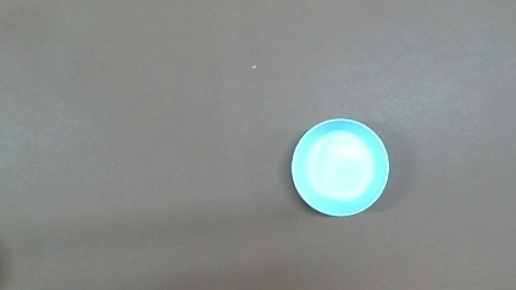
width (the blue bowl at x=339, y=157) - 0.123 m
